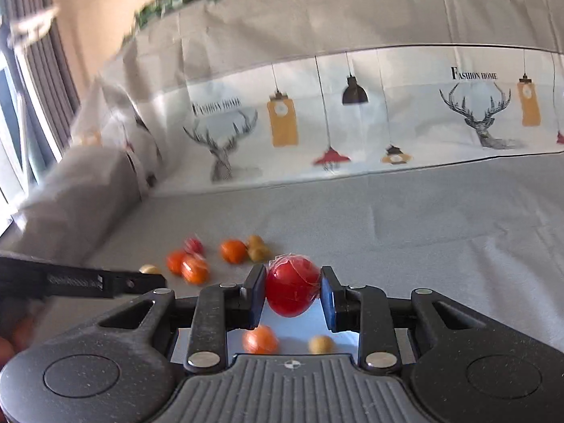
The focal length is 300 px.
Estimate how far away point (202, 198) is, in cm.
62.5
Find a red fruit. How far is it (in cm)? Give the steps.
Pixel: (292, 284)
Edge pixels: (293, 255), (293, 316)
Size in the image = 316 − 255 = 61 px
True size ≈ 2.9 cm
Depth = focal length × true size / size in the image = 300 × 2.9 / 61 = 14.3 cm
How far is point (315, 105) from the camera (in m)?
0.65
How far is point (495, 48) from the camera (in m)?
0.52
